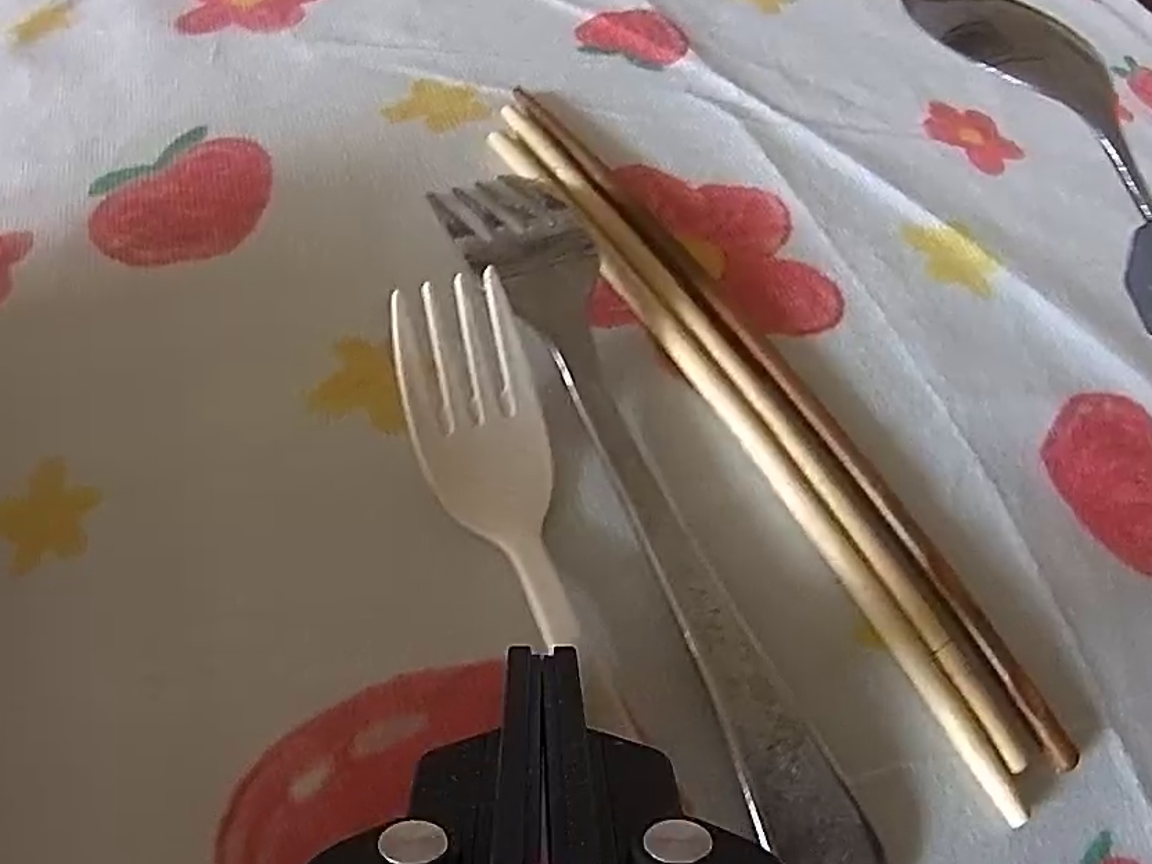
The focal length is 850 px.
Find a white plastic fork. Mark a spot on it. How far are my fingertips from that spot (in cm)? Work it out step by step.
Where the fingertips would meet: at (540, 684), depth ≈ 13.1 cm
White plastic fork: at (467, 421), depth ≈ 15.5 cm
Ahead = object depth - fingertip depth = 15.5 - 13.1 = 2.4 cm
Right of the fingertips ≈ -1.3 cm
Down from the fingertips ≈ -4.2 cm
Distance = √(ahead² + right² + down²) = √(2.4² + (-1.3)² + (-4.2)²) = 5.0 cm
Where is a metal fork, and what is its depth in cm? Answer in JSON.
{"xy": [625, 474], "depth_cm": 15.8}
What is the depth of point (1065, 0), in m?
0.309
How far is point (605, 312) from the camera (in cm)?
17.8
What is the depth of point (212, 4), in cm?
24.4
